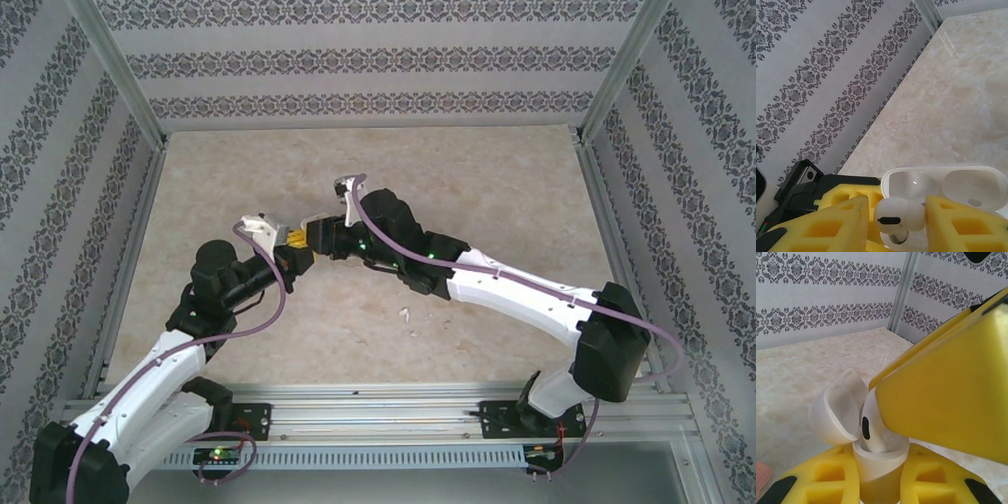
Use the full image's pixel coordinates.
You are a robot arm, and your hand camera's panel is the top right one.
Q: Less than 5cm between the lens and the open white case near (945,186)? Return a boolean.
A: false
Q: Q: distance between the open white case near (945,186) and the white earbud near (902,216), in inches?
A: approx 1.0in
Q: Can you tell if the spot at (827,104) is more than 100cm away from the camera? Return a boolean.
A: false
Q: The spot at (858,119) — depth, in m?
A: It's about 0.670m away.
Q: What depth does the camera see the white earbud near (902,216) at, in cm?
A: I'd estimate 8.1cm.
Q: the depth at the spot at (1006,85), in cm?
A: Estimated at 39.3cm.
